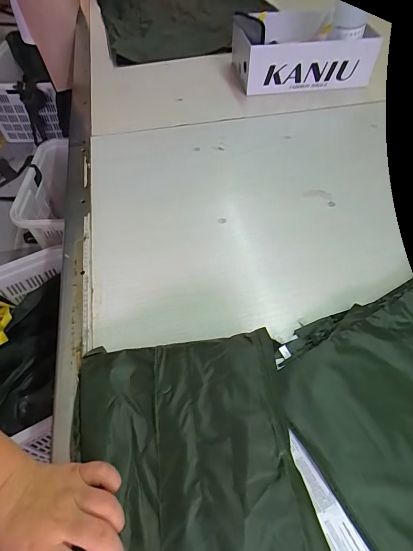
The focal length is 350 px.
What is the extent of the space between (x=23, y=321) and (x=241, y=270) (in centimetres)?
81.8

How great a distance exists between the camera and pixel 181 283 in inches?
22.13

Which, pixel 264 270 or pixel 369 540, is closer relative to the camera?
pixel 369 540

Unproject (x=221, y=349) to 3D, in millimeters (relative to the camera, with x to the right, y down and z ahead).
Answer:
(19, 89, 421)

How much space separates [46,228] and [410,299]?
120.0cm

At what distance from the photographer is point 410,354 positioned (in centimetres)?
46.4

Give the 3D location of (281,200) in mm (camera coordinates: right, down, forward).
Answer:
(153, -153, 713)

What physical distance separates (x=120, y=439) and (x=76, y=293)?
0.849ft

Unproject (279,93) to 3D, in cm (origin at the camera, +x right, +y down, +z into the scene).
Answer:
(22.2, -55.3, 106.0)

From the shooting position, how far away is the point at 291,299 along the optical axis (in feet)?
1.788

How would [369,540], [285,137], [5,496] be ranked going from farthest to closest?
1. [285,137]
2. [369,540]
3. [5,496]

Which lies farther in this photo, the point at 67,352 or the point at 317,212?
the point at 317,212

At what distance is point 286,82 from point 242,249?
27.39 inches

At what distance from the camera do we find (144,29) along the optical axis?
4.722 feet

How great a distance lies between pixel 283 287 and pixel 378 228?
25.5 centimetres

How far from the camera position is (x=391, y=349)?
0.468 m

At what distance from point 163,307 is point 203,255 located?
0.130 m

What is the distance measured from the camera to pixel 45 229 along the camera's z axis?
1294 millimetres

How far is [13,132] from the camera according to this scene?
7.049ft

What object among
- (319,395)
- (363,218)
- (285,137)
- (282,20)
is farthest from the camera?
(282,20)

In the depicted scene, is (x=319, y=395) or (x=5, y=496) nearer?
(x=5, y=496)

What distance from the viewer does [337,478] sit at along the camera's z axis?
0.369 metres

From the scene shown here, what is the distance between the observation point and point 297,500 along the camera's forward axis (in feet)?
1.016
